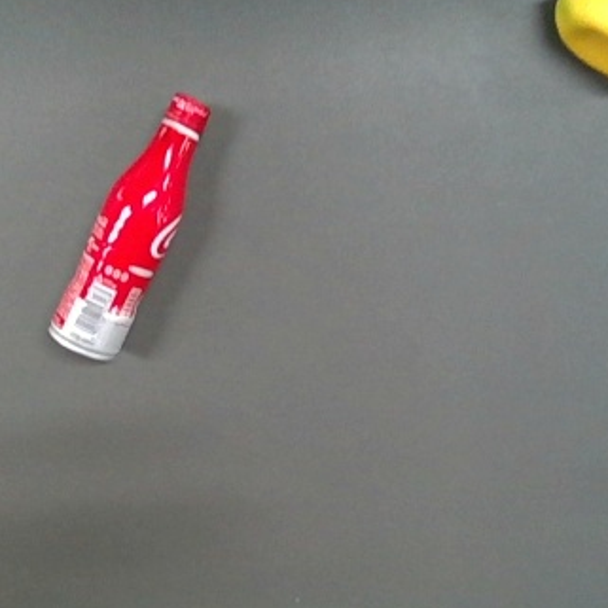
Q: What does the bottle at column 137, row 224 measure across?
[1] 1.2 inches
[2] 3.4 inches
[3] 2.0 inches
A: 3
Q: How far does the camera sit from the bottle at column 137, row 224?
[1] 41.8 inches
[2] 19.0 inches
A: 2
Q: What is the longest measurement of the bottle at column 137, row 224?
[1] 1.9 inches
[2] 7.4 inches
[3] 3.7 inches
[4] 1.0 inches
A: 2
